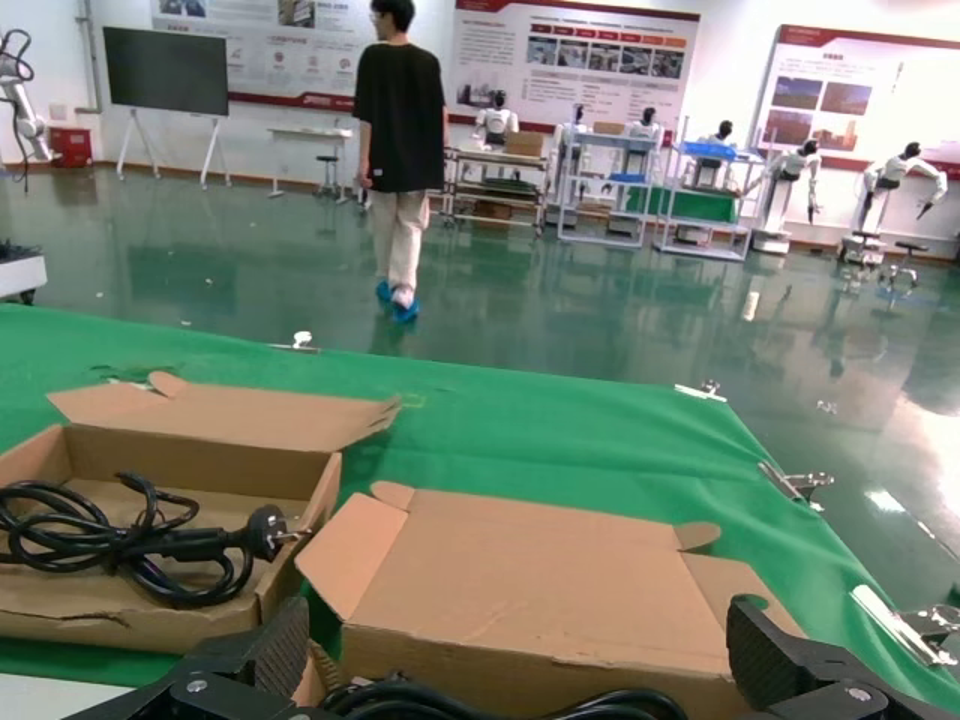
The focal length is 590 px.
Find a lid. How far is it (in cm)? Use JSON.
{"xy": [221, 413], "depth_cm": 62.5}
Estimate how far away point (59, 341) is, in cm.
81.6
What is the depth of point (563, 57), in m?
6.227
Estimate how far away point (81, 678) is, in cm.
33.8
